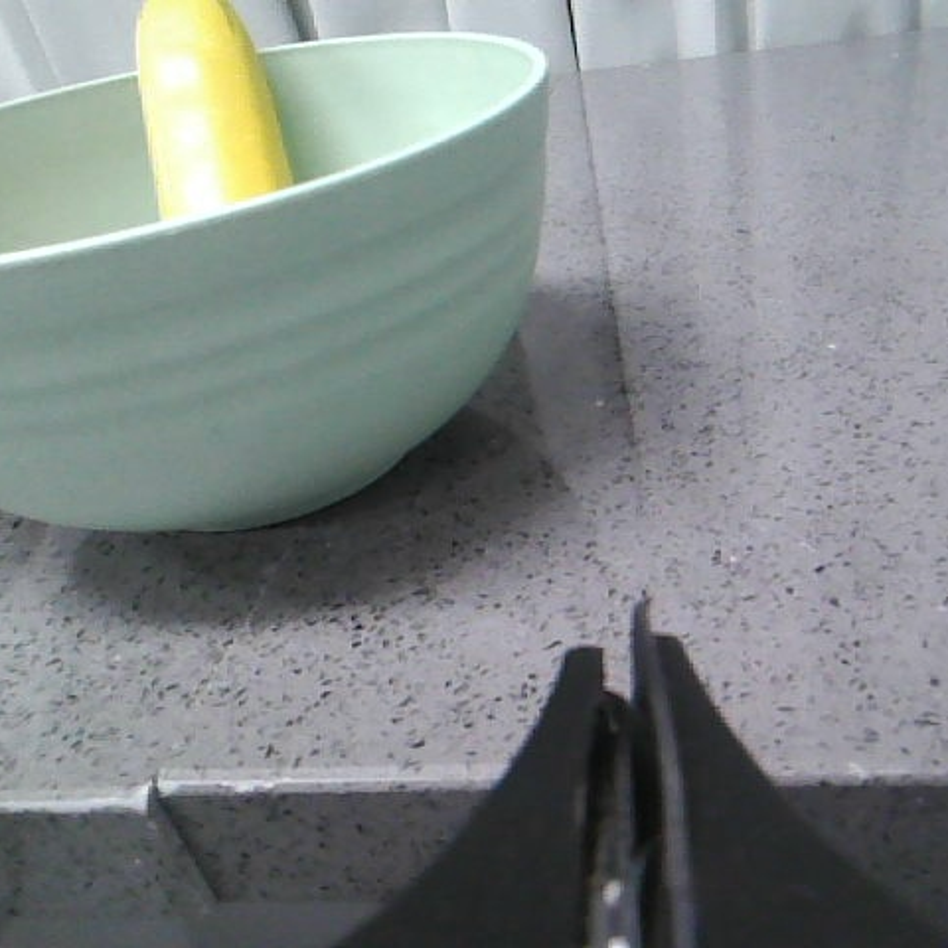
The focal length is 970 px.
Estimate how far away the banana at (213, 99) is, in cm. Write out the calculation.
Actual size ≈ 3.8 cm
Opposite edges: (143, 112), (270, 89)
Size in the image = √((270 − 143)² + (112 − 89)²) = 129 px
Depth = focal length × actual size ÷ size in the image = 970 × 3.8 ÷ 129 = 28.6 cm
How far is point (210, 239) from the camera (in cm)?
17.5
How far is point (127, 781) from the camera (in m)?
0.196
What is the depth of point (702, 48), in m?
0.707
